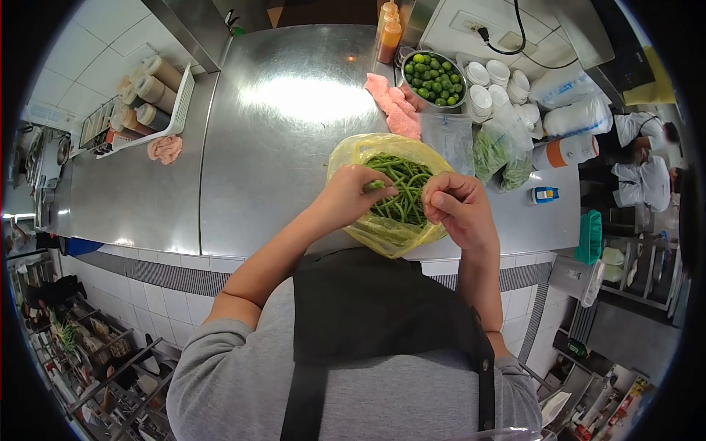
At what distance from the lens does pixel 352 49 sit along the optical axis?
0.538m

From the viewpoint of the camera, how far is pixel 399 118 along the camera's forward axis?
509 millimetres

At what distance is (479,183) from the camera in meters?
0.257

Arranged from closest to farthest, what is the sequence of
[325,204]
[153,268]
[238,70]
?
[325,204], [238,70], [153,268]

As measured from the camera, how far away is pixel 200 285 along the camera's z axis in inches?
58.20

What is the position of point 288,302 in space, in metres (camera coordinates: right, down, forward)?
(-0.071, 0.089, 0.230)

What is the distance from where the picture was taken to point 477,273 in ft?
1.007

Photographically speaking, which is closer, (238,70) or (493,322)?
(493,322)

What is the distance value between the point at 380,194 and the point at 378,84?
373mm

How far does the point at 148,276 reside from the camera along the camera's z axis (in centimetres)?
139.1

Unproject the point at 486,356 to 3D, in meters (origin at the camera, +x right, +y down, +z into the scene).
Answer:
(0.150, 0.153, 0.189)

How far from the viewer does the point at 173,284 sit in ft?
4.708

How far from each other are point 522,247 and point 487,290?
21.20 inches

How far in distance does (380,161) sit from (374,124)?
171 millimetres

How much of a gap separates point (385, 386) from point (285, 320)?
0.397 ft

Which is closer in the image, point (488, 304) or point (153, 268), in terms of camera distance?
point (488, 304)

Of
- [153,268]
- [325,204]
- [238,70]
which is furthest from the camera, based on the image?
[153,268]

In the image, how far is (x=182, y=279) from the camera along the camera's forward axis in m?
1.490

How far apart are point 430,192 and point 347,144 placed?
0.169 metres

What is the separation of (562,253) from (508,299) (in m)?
0.843

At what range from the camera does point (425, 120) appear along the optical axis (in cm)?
50.9

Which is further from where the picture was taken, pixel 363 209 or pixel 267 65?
pixel 267 65

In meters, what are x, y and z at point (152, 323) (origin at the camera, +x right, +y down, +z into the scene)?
(-2.079, 1.057, 1.445)
